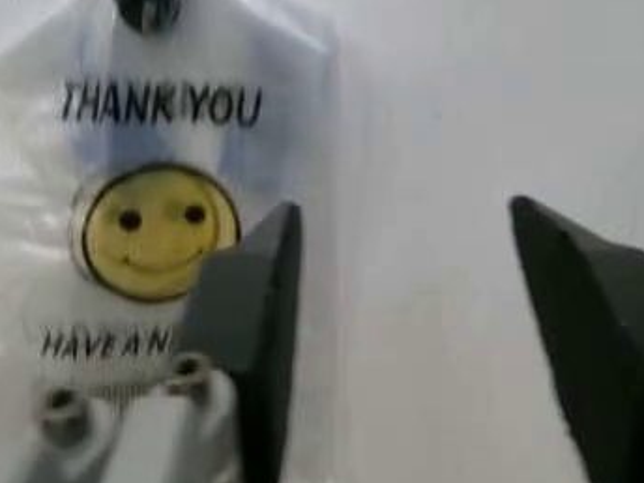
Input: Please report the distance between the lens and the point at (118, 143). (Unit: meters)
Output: About 0.489 m
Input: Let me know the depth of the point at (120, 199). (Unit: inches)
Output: About 19.3 in
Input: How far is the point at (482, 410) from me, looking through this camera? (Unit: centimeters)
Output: About 53.1 cm
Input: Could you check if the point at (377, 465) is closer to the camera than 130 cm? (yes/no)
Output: Yes
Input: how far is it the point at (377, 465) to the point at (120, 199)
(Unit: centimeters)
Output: About 28.1 cm
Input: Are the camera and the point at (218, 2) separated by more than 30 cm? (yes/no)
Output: Yes
